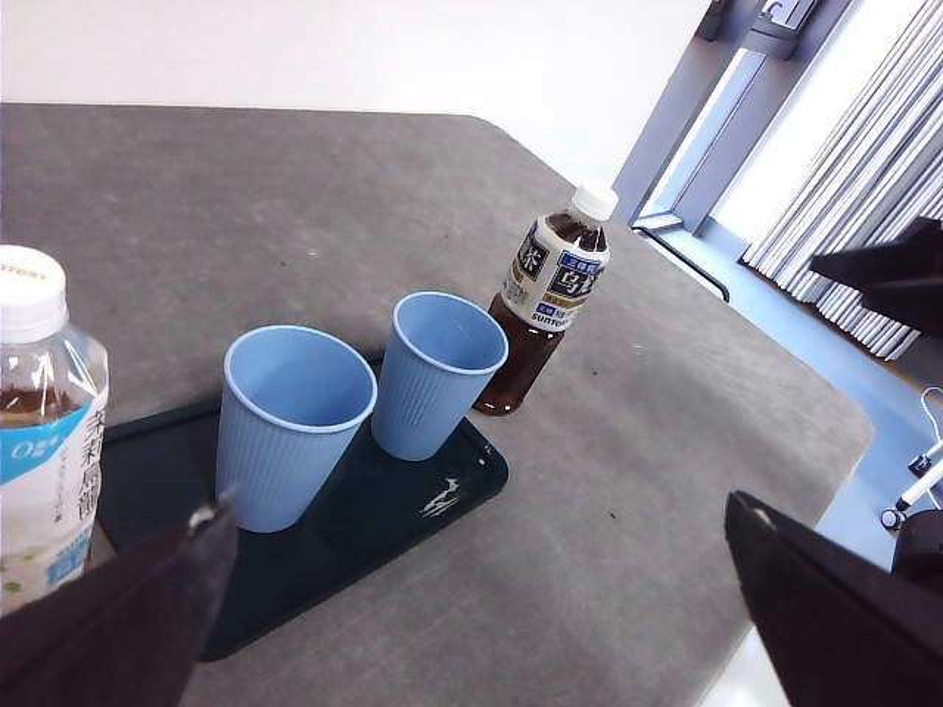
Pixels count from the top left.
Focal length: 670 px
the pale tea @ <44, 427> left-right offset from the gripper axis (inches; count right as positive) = -5.7
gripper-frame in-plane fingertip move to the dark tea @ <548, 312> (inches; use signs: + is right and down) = 2.0, 3.2
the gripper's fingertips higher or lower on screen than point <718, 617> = higher
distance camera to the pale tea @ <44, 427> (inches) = 8.7
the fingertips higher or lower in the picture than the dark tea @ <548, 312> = lower
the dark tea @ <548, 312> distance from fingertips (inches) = 15.9
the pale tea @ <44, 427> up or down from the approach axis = down
